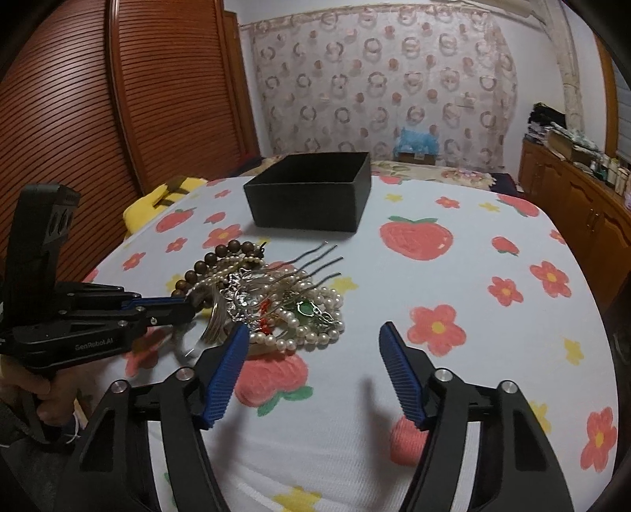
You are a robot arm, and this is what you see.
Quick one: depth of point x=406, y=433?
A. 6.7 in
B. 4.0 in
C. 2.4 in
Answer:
B.
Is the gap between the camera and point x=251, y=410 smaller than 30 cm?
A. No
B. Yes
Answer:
B.
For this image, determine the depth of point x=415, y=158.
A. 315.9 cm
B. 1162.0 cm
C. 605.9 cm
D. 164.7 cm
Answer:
D.
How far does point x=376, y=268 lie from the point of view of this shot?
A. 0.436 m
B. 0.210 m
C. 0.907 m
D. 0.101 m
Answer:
B.
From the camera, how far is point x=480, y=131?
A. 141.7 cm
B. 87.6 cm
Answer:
A.
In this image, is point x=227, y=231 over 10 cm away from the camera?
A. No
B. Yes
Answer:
B.
